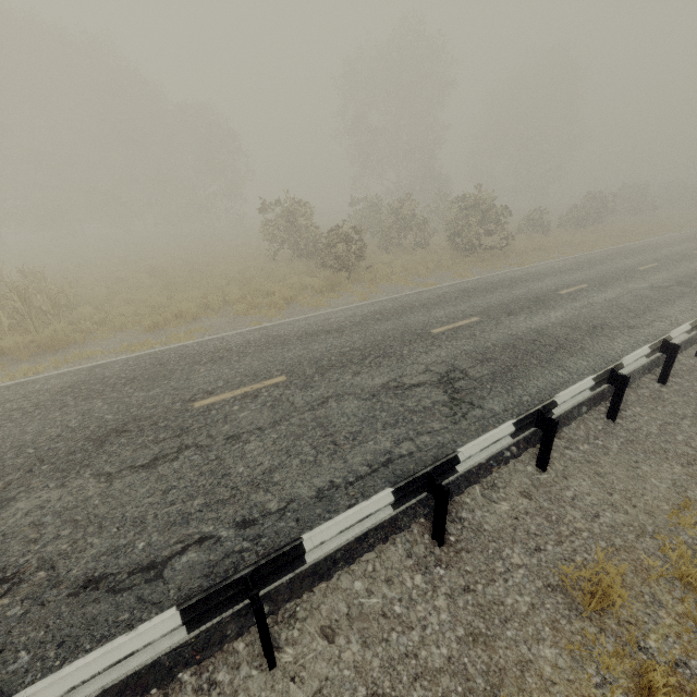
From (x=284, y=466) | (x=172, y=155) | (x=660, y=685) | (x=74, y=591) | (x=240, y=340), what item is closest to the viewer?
(x=660, y=685)

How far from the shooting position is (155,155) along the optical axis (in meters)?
34.5

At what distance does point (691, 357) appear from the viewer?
25.5 feet

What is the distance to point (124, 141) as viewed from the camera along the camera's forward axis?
29391 mm

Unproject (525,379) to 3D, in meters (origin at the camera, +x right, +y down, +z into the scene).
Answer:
(3.46, 0.61, 6.82)

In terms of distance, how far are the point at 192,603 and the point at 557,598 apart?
3.36 metres

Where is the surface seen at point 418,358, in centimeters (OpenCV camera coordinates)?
(155, 23, 767)

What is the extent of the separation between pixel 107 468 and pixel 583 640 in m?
5.82

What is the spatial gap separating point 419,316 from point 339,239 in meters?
7.18

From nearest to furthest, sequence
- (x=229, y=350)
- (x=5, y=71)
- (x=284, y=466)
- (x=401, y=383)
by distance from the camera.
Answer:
(x=284, y=466) → (x=401, y=383) → (x=229, y=350) → (x=5, y=71)

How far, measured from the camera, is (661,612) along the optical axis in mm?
3264

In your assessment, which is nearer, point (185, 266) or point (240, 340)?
point (240, 340)

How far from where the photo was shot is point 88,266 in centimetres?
1927

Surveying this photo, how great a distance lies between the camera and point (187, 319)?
1133 centimetres

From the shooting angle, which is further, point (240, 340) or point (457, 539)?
point (240, 340)

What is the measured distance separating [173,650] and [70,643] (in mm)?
928

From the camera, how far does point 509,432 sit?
4461 mm

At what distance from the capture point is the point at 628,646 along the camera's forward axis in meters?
3.04

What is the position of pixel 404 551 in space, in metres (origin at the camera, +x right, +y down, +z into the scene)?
(0.62, 2.25, 3.87)
